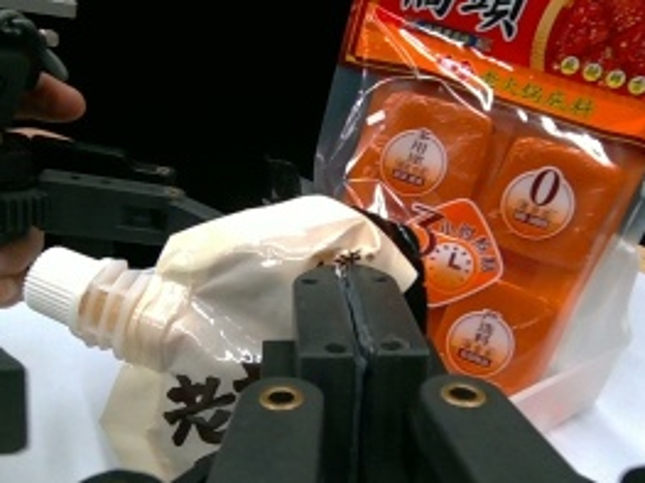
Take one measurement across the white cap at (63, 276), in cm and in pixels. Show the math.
Physical span ~ 1.4 cm
Edge pixels: (45, 312), (75, 253)
Apparent span = sqrt((75 - 45)**2 + (312 - 253)**2) = 66 px
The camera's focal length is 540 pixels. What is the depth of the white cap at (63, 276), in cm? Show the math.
Depth = focal length * physical span / apparent span = 540 * 1.4 / 66 = 11.5 cm
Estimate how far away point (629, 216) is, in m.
0.276
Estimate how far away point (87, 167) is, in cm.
19.4
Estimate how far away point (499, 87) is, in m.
0.277
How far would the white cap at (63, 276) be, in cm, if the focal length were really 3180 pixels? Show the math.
Depth = focal length * physical span / apparent span = 3180 * 1.4 / 66 = 67.5 cm
